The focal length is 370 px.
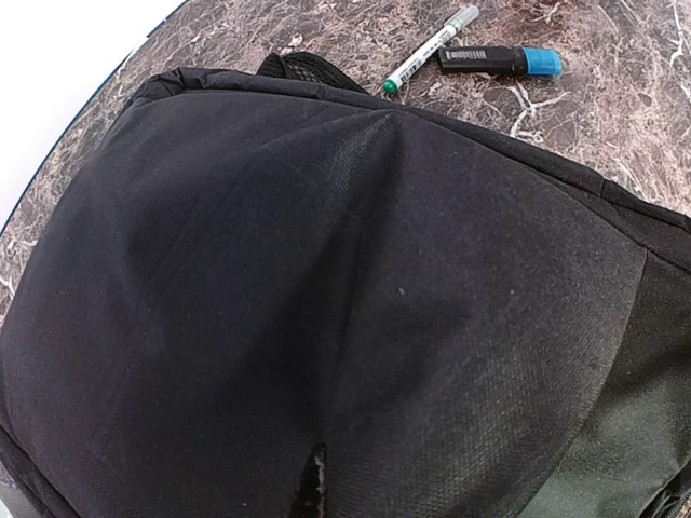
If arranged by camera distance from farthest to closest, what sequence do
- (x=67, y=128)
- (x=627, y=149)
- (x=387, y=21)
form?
(x=67, y=128)
(x=387, y=21)
(x=627, y=149)

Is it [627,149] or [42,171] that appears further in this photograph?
[42,171]

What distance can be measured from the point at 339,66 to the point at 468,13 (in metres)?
0.13

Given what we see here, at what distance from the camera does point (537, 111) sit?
0.25 m

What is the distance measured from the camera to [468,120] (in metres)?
0.25

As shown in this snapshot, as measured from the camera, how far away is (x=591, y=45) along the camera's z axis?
25.6 centimetres

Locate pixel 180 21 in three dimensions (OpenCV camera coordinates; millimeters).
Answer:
(-170, -261, 322)

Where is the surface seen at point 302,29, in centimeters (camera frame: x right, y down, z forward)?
(-3.0, -21.1, 29.3)

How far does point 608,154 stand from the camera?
0.23 m

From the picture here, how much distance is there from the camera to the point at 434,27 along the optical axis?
0.909 ft

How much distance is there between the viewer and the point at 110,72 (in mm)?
337

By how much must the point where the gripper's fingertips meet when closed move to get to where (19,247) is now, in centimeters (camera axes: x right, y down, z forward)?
(-33.6, -6.7, 19.9)

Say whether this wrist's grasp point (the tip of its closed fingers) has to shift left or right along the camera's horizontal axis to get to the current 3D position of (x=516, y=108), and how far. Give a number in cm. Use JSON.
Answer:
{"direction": "right", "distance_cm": 14.0}

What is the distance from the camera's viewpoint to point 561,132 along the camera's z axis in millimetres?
243

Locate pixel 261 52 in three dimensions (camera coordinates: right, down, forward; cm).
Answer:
(-6.7, -18.7, 29.2)

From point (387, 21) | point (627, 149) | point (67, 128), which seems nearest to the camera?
point (627, 149)

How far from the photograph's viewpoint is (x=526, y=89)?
0.833ft

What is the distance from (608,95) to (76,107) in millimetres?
544

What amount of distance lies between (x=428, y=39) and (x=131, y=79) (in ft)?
0.96

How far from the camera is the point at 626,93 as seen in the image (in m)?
0.24

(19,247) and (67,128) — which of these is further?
(67,128)

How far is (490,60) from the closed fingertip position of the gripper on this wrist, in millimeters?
291

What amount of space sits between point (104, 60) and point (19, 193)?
0.597ft

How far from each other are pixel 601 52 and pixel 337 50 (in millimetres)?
258

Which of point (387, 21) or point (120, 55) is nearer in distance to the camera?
point (387, 21)

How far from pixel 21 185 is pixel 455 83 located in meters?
0.47
